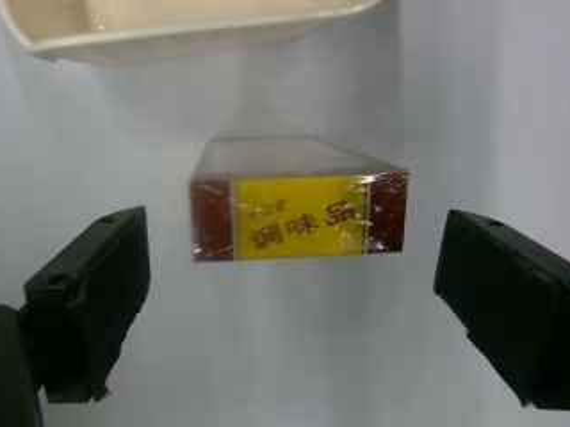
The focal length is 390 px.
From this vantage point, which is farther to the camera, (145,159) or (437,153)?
(437,153)

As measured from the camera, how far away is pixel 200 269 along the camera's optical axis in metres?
0.231

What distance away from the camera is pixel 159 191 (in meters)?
0.215

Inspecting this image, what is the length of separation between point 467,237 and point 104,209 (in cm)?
19.0

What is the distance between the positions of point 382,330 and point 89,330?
22.3cm

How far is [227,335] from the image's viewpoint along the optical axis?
0.803 ft

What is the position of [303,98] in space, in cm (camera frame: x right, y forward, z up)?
(1.0, 21.5, 6.3)

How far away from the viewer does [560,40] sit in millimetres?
228

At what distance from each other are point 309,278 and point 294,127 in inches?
3.64

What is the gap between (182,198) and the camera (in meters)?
0.219

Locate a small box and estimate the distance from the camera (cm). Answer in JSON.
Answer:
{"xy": [301, 216], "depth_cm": 10.4}

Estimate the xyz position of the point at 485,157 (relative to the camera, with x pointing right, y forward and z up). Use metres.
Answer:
(0.118, 0.239, 0.033)

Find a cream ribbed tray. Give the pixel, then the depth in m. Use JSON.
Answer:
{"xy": [171, 31], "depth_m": 0.113}

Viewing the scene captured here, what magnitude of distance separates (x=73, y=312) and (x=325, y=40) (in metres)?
0.191

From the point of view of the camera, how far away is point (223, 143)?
0.678ft

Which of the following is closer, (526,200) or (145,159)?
(145,159)

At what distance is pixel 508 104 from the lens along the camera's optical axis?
23.3 centimetres

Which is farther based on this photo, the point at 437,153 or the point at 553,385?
the point at 437,153

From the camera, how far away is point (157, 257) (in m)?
0.225
